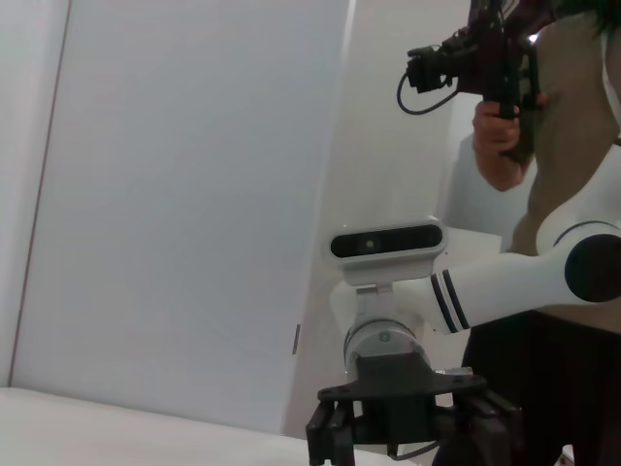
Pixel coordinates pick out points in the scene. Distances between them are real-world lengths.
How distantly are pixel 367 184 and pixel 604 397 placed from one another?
78.2cm

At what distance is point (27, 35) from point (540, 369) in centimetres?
94.3

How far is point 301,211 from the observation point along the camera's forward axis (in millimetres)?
804

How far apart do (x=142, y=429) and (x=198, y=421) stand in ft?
0.283

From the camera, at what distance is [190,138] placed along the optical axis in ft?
2.641

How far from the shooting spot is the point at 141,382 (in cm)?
81.7

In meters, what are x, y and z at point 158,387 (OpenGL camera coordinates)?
(-0.200, -0.209, -0.817)

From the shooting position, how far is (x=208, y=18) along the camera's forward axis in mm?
800

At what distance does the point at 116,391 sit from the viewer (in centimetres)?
81.9

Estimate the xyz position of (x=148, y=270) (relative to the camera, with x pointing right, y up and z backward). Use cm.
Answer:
(-21.2, -4.8, -81.2)

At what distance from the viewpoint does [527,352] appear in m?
1.065

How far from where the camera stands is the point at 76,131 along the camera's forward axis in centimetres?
80.8

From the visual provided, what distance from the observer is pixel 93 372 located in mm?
819

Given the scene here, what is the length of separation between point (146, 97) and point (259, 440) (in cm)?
48.3

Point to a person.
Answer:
(542, 147)
